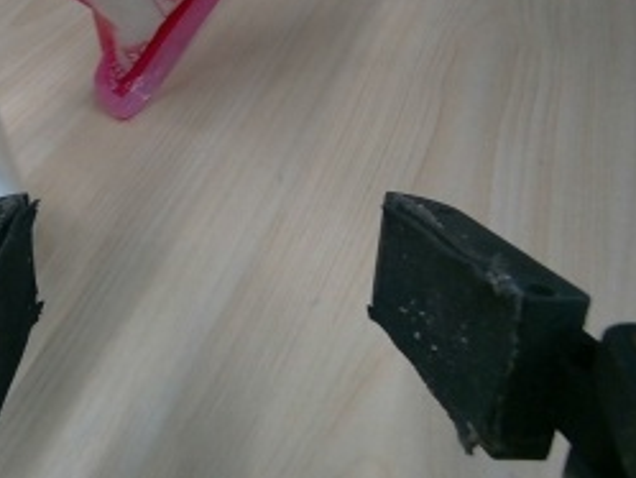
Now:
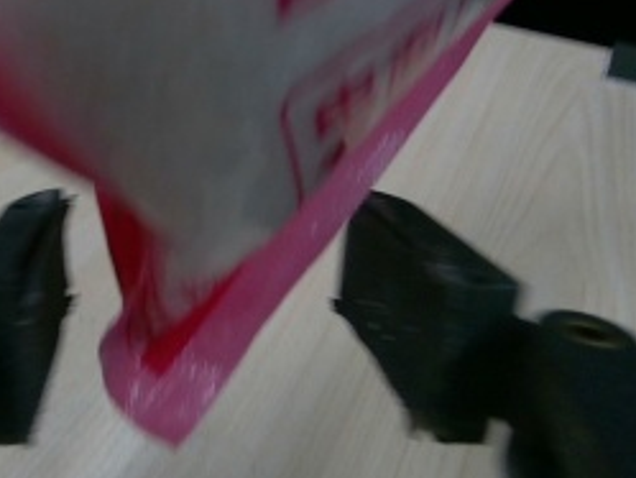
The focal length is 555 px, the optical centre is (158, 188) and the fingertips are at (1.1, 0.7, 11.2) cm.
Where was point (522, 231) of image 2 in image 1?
[472, 12]
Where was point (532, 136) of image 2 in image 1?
out of view
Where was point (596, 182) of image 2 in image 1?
out of view
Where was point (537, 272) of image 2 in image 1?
[482, 38]
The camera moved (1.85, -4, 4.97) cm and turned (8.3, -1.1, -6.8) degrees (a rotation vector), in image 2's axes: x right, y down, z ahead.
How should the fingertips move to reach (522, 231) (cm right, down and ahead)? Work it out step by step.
In image 1: (472, 12)
Lens distortion: small
Corrected for the turn = (472, 12) rotated by (-8.3, 1.1, 6.8) degrees = (490, 133)
Parallax in y = 133 - 231 = -98 px
Pixels from centre = 133 - 188 = -55 px
Depth = (focal length × move down - pixels from centre × move ahead) / parallax = (555 × (-4) - (-55) × 4.97) / (-98) = (-2220 - (-273.35)) / (-98) = -1946.65 / (-98) = 19.9 cm
Right of the camera ≈ 13.2 cm
Down from the camera ≈ 1.6 cm
From the fingertips = (right, down, depth) - fingertips = (13.2, 1.6, 19.9) - (1.1, 0.7, 11.2) = (12.1, 0.9, 8.7) cm
Between the fingers? no
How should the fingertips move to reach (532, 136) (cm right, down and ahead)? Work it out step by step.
In image 1: out of view, so can't triangulate
Estimated depth ≈ 23.8 cm
Right of the camera ≈ 16.2 cm
Down from the camera ≈ -2.2 cm
From the fingertips = (right, down, depth) - fingertips = (16.2, -2.2, 23.8) - (1.1, 0.7, 11.2) = (15.1, -2.9, 12.6) cm
Between the fingers? no
